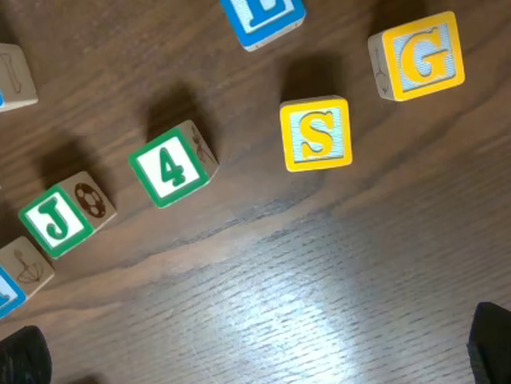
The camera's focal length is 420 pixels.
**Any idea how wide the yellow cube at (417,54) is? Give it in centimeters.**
3.7 centimeters.

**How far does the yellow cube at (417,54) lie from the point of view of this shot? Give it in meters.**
0.172 meters.

